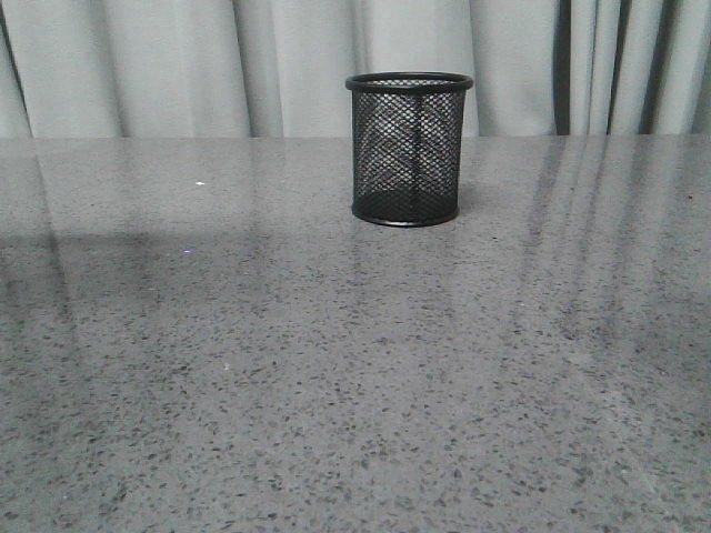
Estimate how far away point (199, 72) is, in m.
0.638
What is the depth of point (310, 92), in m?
0.650
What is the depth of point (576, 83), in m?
0.663
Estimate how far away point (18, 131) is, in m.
0.665
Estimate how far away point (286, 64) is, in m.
0.640
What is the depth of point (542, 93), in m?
0.684
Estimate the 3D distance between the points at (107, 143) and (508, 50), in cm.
50.8
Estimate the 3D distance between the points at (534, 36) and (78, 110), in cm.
55.6
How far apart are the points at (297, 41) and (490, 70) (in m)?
0.247
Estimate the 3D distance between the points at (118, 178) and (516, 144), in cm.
51.2
